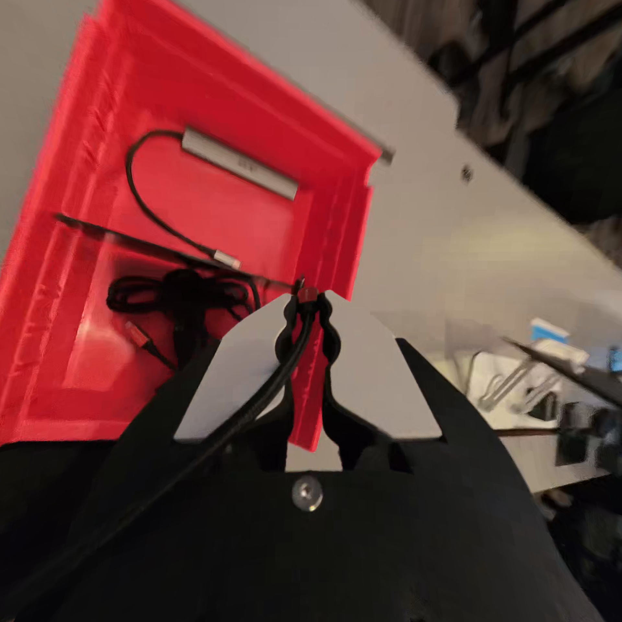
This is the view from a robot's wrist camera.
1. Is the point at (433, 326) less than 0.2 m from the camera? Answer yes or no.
No.
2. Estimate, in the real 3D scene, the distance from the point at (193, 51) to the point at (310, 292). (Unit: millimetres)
Roughly 194 mm.
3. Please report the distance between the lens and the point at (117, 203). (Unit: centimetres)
Roughly 23.1 cm.
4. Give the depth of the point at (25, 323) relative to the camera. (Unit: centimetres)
Roughly 15.3 cm.
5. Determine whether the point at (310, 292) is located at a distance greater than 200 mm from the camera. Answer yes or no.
No.
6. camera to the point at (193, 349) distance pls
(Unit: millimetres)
Roughly 245 mm.
